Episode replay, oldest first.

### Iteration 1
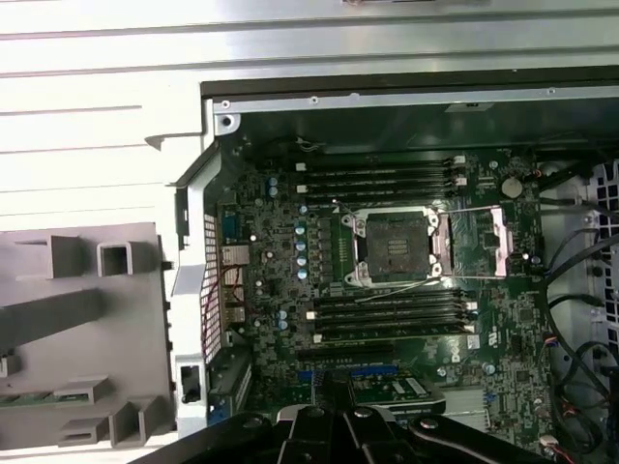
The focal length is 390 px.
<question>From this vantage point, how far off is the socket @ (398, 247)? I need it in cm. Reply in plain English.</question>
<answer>About 36.3 cm.</answer>
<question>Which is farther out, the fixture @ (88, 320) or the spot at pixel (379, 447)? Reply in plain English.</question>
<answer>The fixture @ (88, 320) is the farther one.</answer>
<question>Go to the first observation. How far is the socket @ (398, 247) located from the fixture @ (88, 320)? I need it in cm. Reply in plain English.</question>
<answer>Somewhere around 30.0 cm.</answer>

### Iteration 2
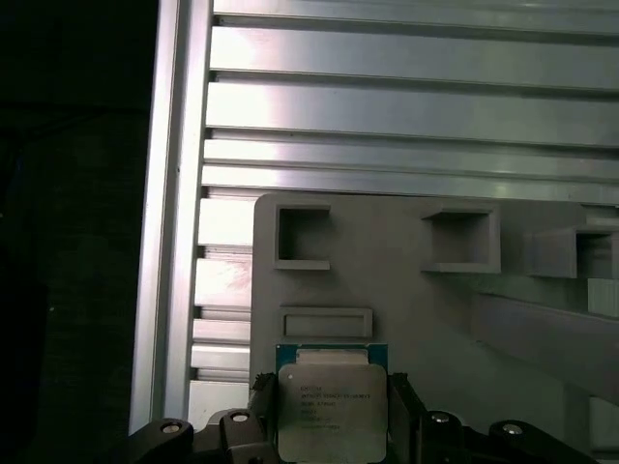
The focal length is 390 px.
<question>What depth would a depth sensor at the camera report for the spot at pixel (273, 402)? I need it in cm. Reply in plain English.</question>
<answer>Roughly 14.5 cm from the viewpoint.</answer>
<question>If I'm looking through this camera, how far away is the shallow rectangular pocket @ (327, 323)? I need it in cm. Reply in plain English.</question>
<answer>The shallow rectangular pocket @ (327, 323) sits about 23.3 cm away.</answer>
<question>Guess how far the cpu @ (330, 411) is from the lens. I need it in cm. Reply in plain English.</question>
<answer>The depth is 14.8 cm.</answer>
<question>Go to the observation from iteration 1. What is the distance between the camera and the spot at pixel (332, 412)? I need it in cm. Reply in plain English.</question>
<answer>I'd estimate 11.5 cm.</answer>

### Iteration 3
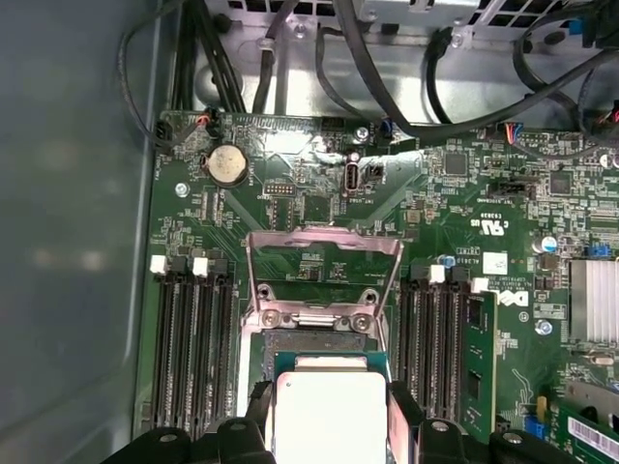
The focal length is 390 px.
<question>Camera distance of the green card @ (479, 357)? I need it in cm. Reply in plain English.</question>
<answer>Around 18.0 cm.</answer>
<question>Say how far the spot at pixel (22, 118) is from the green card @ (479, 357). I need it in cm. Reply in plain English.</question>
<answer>My estimate is 19.9 cm.</answer>
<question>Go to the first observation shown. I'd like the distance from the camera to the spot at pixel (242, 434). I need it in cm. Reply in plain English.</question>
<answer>The spot at pixel (242, 434) sits about 9.7 cm away.</answer>

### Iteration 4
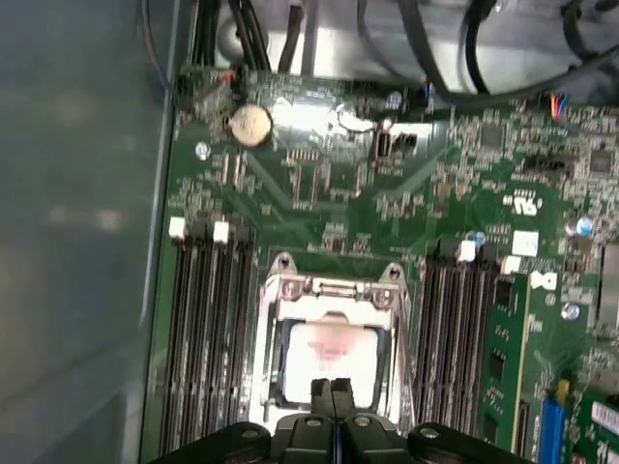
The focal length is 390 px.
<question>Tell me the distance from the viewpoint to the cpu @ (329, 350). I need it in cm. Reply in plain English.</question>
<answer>Close to 18.6 cm.</answer>
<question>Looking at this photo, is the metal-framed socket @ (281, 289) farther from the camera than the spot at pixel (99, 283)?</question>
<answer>yep</answer>
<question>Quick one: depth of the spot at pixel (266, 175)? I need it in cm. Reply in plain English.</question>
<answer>It's about 19.5 cm away.</answer>

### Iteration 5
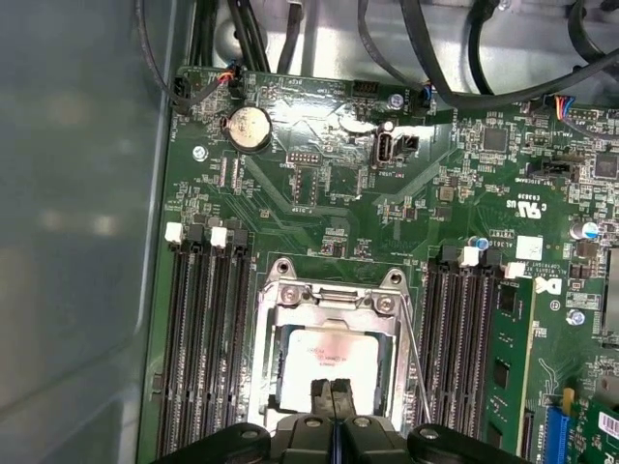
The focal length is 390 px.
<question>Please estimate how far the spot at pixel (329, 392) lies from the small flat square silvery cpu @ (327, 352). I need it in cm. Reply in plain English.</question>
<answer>Somewhere around 4.2 cm.</answer>
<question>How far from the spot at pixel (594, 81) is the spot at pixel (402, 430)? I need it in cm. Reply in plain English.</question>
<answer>It's about 21.0 cm.</answer>
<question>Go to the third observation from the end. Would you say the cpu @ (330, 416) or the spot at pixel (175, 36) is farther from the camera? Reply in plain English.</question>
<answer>The spot at pixel (175, 36) is farther.</answer>

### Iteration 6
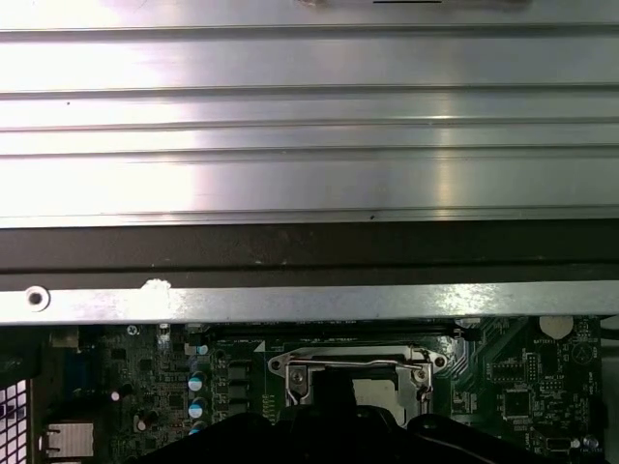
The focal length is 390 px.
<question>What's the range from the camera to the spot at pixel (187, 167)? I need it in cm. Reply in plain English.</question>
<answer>I'd say 24.6 cm.</answer>
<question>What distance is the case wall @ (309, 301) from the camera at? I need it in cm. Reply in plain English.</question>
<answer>Somewhere near 7.2 cm.</answer>
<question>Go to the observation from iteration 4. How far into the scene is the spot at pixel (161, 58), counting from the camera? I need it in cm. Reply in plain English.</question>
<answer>Depth: 17.8 cm.</answer>
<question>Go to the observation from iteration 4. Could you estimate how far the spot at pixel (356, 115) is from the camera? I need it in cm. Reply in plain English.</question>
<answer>The spot at pixel (356, 115) sits about 19.6 cm away.</answer>
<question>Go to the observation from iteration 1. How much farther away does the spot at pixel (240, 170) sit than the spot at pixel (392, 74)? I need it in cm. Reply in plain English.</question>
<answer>About 9.1 cm further away.</answer>
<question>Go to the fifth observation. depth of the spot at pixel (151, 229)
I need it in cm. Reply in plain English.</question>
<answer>Maybe 18.3 cm.</answer>
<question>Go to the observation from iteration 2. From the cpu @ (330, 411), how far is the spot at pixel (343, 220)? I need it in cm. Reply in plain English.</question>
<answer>They're about 12.9 cm apart.</answer>
